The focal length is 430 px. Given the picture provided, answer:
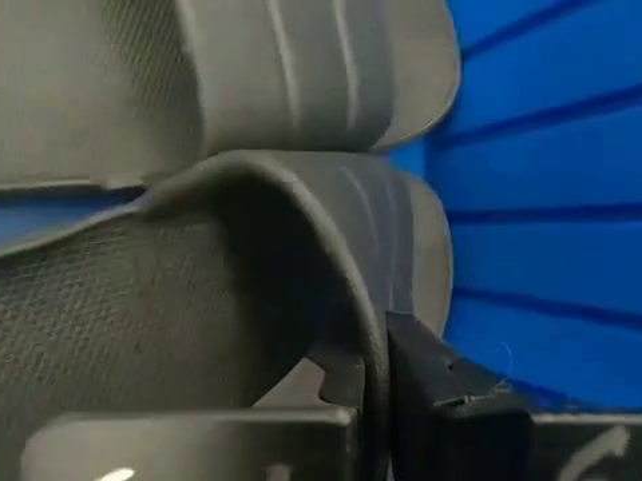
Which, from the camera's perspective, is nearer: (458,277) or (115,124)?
(115,124)

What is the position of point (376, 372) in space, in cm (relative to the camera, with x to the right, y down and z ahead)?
(1.0, 2.5, 8.1)

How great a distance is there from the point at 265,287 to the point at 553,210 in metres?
0.102

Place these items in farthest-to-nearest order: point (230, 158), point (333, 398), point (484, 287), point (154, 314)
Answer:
point (484, 287) → point (154, 314) → point (230, 158) → point (333, 398)

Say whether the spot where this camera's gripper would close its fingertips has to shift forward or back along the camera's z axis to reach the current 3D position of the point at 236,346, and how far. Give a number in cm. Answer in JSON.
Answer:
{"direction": "forward", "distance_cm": 2.6}

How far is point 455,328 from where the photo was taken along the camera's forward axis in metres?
0.195

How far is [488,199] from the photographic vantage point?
17.2cm

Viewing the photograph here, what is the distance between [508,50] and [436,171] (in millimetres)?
57

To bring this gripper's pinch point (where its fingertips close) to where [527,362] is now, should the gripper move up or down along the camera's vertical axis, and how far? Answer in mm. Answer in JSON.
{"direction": "down", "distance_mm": 28}

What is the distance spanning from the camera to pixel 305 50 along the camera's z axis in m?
0.119

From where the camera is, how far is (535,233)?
156 millimetres

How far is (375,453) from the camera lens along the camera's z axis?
3.14 inches

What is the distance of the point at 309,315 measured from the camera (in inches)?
5.31

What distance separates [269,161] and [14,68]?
2.68 inches

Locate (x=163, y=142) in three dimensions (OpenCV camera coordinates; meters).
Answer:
(-0.044, -0.027, 0.121)

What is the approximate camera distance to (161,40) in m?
0.115

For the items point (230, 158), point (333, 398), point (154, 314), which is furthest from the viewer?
point (154, 314)

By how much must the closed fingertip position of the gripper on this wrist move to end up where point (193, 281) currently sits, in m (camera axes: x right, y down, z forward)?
(-0.049, -0.007, 0.019)

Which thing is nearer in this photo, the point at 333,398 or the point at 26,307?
the point at 333,398

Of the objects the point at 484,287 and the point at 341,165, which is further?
the point at 484,287

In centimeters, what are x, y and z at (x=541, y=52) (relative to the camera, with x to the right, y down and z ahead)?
(7.5, -6.4, 14.6)

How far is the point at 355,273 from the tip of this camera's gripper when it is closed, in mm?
25

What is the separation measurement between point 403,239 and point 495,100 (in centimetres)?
7.3

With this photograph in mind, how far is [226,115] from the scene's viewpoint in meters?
0.111

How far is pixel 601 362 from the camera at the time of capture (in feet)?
0.460
